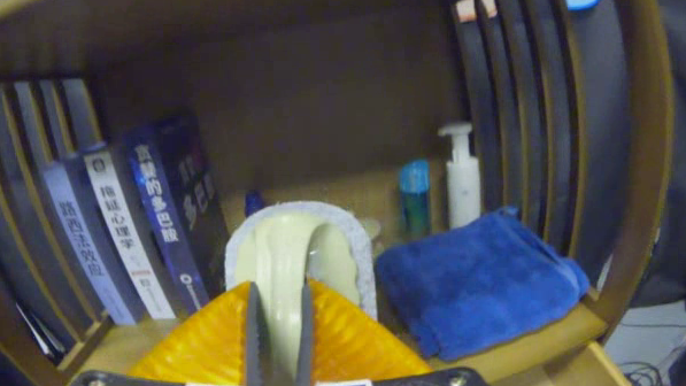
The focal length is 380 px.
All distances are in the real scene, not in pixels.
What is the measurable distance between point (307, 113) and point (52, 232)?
14.05 inches

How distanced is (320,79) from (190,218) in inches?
10.25

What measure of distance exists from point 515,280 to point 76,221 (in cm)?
43.5

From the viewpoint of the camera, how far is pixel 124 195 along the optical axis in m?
0.339

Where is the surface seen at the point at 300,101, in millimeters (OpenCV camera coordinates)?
(-54, -137, 477)

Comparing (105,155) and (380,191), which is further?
(380,191)

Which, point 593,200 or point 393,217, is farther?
point 593,200

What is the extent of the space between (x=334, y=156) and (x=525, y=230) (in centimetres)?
27.2

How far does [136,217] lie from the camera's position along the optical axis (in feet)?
1.156

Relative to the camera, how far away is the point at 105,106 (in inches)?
17.22

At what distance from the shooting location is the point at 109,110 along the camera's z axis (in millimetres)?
441

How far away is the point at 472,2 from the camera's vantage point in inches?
16.11

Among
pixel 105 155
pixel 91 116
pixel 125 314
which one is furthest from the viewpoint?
pixel 91 116

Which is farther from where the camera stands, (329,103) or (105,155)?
(329,103)

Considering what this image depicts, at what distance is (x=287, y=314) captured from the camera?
12.9 cm

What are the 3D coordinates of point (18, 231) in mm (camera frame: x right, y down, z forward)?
(-298, 57, 257)

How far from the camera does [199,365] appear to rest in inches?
3.22

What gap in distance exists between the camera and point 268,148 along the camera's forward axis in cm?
49.2

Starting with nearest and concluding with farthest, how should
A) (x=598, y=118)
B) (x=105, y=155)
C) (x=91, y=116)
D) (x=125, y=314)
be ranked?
(x=105, y=155) < (x=125, y=314) < (x=91, y=116) < (x=598, y=118)

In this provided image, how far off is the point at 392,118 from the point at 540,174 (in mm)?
219

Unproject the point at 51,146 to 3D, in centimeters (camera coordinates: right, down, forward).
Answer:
(-32.2, -4.8, 32.5)

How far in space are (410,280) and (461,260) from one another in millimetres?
56

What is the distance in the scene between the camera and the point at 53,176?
0.303 meters
